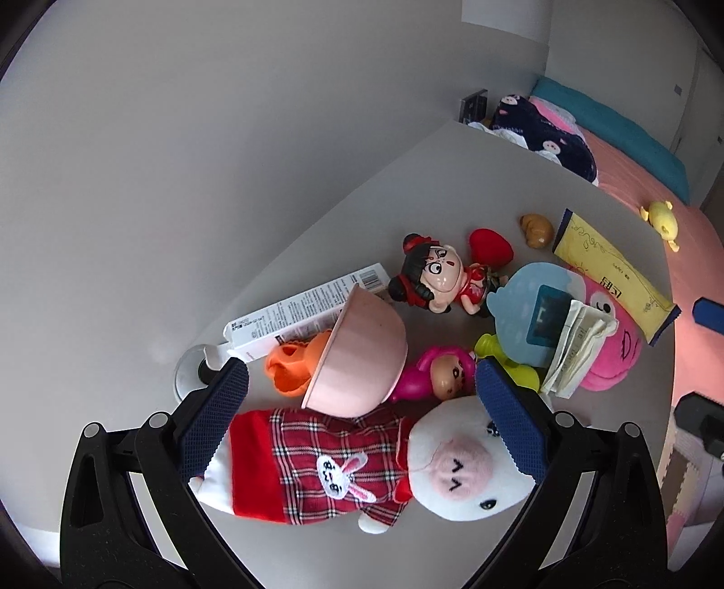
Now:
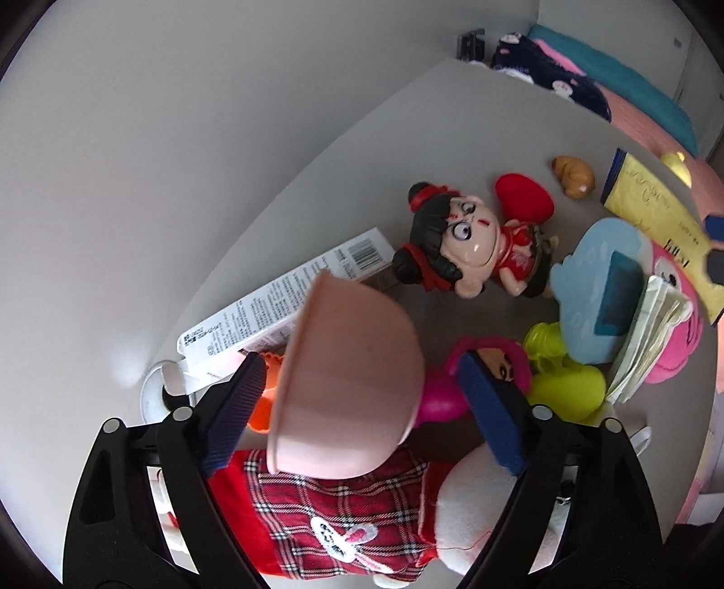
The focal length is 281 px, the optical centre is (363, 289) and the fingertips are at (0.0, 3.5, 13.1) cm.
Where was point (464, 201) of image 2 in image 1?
[439, 249]
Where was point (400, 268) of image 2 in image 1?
[393, 290]
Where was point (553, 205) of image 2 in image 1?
[512, 252]
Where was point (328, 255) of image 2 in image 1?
[345, 278]
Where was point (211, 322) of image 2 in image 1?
[256, 315]
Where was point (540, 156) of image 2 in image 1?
[512, 213]
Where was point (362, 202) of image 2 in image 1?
[367, 244]
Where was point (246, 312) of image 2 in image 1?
[284, 310]
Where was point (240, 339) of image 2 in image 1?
[278, 328]
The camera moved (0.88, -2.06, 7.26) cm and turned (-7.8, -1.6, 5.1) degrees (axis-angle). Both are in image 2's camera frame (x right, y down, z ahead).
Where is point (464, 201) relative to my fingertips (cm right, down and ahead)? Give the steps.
In image 1: (439, 249)
Lens distortion: too large to triangulate
Depth by eye ≈ 14.0 cm
Right of the camera ≈ 5.4 cm
Down from the camera ≈ -4.8 cm
From the fingertips = (right, down, depth) − fingertips = (5.4, -4.8, 14.0) − (0.0, 3.5, 13.1) = (5.4, -8.3, 0.9) cm
Between the fingers? no
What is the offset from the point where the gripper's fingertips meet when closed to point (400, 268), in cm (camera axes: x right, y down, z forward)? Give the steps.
In image 1: (393, 290)
Lens distortion: small
Corrected for the turn = (393, 290) rotated by (7.8, 1.6, -5.1) degrees = (400, 248)
Disparity in y = 248 − 268 = -20 px
Pixels from centre = 248 − 289 = -41 px
Depth = (focal length × move down − pixels from centre × move ahead) ÷ disparity = (281 × (-2.06) − (-41) × 7.26) ÷ (-20) = (-578.86 − (-297.66)) ÷ (-20) = -281.2 ÷ (-20) = 14.1 cm
Right of the camera = (x − centre x) × depth ÷ focal length = (400 − 363) × 14.1 ÷ 281 = 1.9 cm
Down from the camera = (y − centre y) × depth ÷ focal length = (268 − 289) × 14.1 ÷ 281 = -1.1 cm
From the fingertips = (right, down, depth) − fingertips = (1.9, -1.1, 14.1) − (0.0, 3.5, 13.1) = (1.9, -4.6, 1.0) cm
Between the fingers? no
